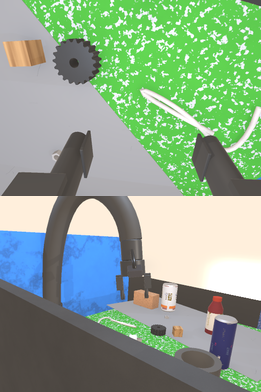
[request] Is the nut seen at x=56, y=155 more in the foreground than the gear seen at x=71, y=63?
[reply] Nope.
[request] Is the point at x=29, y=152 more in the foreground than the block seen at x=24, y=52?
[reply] Nope.
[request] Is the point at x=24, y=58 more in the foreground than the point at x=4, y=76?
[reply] Yep.
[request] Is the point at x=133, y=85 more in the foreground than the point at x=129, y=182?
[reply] Yep.
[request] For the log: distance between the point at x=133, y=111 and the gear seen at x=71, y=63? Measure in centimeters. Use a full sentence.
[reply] Going straight from the point at x=133, y=111 to the gear seen at x=71, y=63 covers 9.7 centimetres.
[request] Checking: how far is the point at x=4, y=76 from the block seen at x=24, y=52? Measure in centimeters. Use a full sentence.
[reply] The direct distance between the point at x=4, y=76 and the block seen at x=24, y=52 works out to 7.9 centimetres.
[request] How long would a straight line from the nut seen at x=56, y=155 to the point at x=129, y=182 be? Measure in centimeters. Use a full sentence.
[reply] The direct distance between the nut seen at x=56, y=155 and the point at x=129, y=182 works out to 12.6 centimetres.
